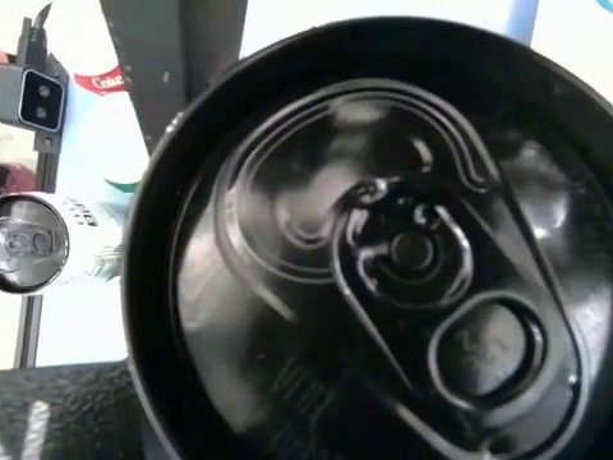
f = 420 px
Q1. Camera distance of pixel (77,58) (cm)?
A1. Pixel (77,58) sits about 25.0 centimetres away.

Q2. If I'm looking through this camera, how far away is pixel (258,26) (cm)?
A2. About 35.0 centimetres.

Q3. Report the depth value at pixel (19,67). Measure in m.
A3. Roughly 0.324 metres from the viewpoint.

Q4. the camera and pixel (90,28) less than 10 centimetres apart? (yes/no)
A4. No

